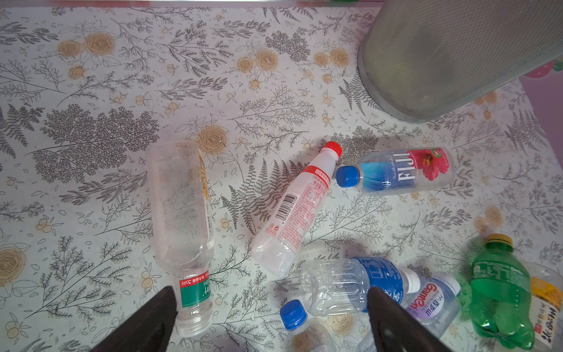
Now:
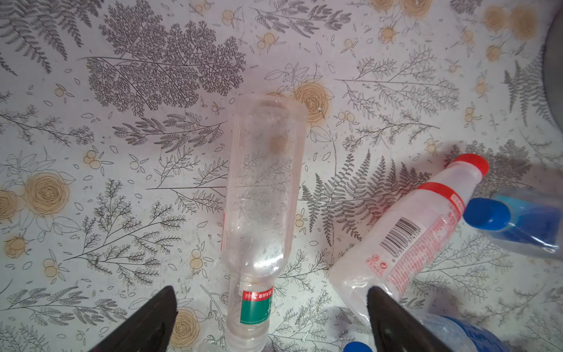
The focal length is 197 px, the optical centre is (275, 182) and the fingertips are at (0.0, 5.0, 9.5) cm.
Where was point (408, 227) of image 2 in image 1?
[290, 199]
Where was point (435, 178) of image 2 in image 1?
[310, 163]
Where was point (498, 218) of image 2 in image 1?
[351, 176]
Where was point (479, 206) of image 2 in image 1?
[341, 172]
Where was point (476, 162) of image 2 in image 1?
[331, 146]
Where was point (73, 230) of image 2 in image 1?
[31, 288]
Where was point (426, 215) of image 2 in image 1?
[300, 187]
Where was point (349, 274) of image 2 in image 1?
[258, 244]
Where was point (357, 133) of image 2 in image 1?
[251, 150]
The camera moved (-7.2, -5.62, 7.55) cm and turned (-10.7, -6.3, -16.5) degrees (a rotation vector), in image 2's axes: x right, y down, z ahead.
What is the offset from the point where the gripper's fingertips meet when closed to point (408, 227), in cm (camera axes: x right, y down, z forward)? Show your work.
Match in image 1: (290, 199)
Lens distortion: small
Without the rotation = (290, 199) rotated by (10.7, 6.3, 16.5) degrees = (312, 169)
Shift in x = 312 - 408 = -96 px
Pixels from centre = 312 - 275 = 37 px
Depth = (focal length * move right - pixels from centre * move ahead) / shift = (197 * (-7.2) - 37 * 7.55) / (-96) = (-1418.4 - 279.35) / (-96) = -1697.75 / (-96) = 17.7 cm
Right of the camera ≈ 12.0 cm
Down from the camera ≈ 3.8 cm
From the fingertips = (right, down, depth) - fingertips = (12.0, 3.8, 17.7) - (0.0, 5.0, 9.5) = (12.0, -1.2, 8.2) cm
Between the fingers? no
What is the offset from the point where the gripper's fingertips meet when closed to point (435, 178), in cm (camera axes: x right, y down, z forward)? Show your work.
Match in image 1: (310, 163)
Lens distortion: small
Without the rotation = (310, 163) rotated by (10.7, 6.3, 16.5) degrees = (344, 139)
Shift in x = 344 - 435 = -91 px
Pixels from centre = 344 - 275 = 69 px
Depth = (focal length * move right - pixels from centre * move ahead) / shift = (197 * (-7.2) - 69 * 7.55) / (-91) = (-1418.4 - 520.95) / (-91) = -1939.35 / (-91) = 21.3 cm
Right of the camera ≈ 17.5 cm
Down from the camera ≈ -0.5 cm
From the fingertips = (right, down, depth) - fingertips = (17.5, -0.5, 21.3) - (0.0, 5.0, 9.5) = (17.5, -5.5, 11.8) cm
Between the fingers? no
